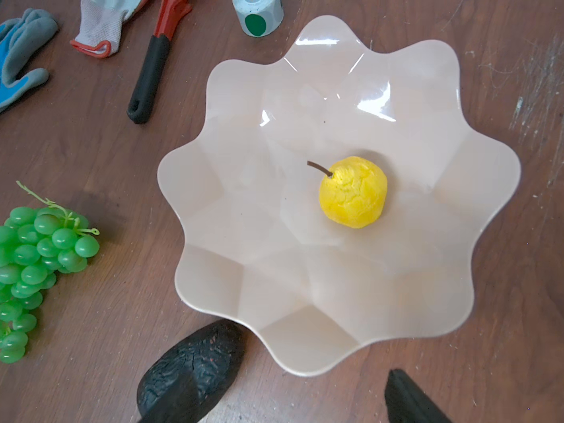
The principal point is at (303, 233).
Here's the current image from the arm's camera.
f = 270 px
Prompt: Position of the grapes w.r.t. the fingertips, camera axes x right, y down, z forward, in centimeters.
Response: (-24.7, -2.7, 15.3)

